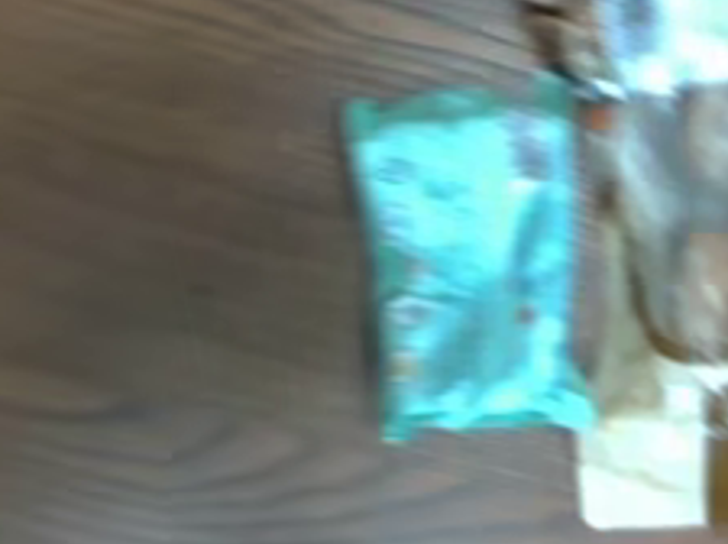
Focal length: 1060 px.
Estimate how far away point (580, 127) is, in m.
0.36
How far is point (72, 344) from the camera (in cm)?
38.6
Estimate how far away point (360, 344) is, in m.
0.39
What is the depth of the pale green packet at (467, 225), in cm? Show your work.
Physical size ≈ 11.4 cm
Endpoints: (458, 91), (482, 427)
Size in pixels = sqrt((482 - 458)^2 + (427 - 91)^2) = 337 px
Distance = focal length * physical size / size in pixels = 1060 * 11.4 / 337 = 35.9 cm
